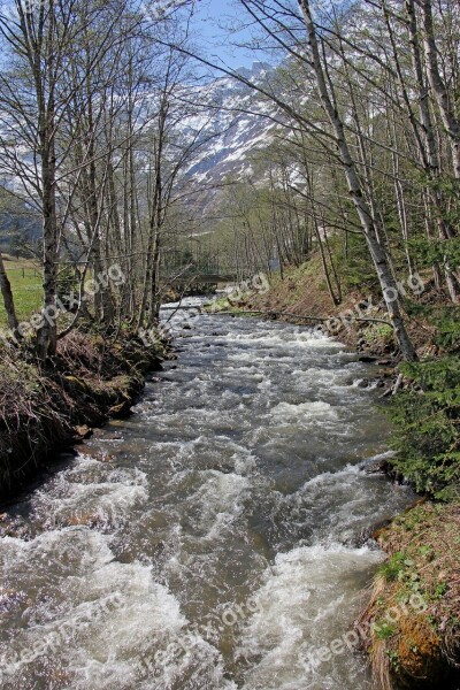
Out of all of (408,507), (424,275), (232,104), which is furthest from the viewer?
(424,275)

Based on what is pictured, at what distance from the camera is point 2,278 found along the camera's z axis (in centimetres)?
820

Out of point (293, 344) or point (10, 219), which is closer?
point (10, 219)

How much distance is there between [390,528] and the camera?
5.03m

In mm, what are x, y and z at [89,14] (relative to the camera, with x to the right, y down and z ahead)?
(-2253, -5287, 7055)

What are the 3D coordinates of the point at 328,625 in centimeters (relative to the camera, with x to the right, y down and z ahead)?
(86, 245, 386)

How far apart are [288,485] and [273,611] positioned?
2.41 meters

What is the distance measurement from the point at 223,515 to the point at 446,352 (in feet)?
11.0

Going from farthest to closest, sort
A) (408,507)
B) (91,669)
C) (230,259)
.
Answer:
(230,259) → (408,507) → (91,669)

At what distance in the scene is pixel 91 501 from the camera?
19.5ft

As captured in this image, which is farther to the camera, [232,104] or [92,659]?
[232,104]

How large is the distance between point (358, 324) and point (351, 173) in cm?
1312

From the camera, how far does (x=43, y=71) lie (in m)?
7.46

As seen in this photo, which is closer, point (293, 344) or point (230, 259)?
point (293, 344)

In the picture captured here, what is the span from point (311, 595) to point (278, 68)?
10576mm

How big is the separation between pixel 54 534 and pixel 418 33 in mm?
7103

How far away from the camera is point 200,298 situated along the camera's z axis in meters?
44.7

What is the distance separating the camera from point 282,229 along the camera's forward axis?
1645 inches

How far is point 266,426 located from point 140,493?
3293 mm

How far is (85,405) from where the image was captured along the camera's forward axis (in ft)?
28.6

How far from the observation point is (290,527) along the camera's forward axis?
5.41 meters

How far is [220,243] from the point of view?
204ft

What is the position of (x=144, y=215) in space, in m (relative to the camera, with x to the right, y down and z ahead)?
(-4.50, -6.79, 23.16)
